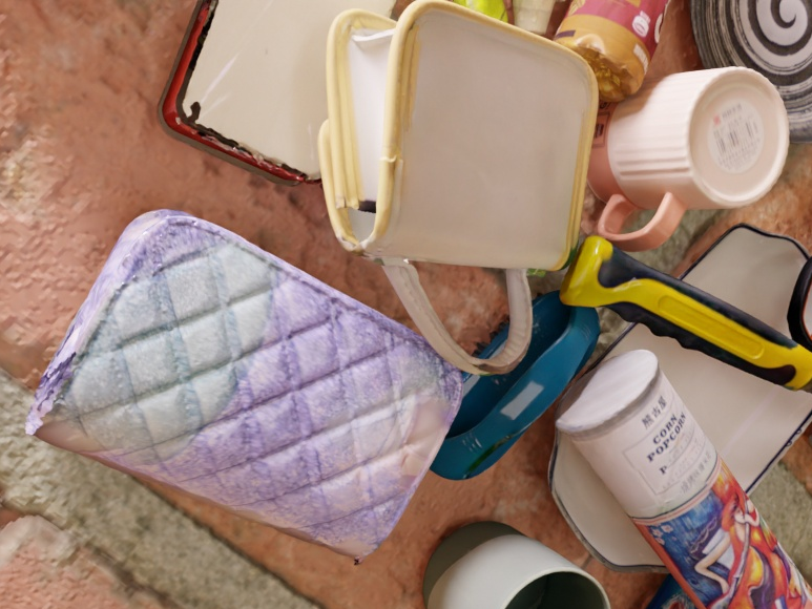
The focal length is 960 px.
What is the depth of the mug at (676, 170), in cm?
58.5
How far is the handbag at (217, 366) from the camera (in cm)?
50.9
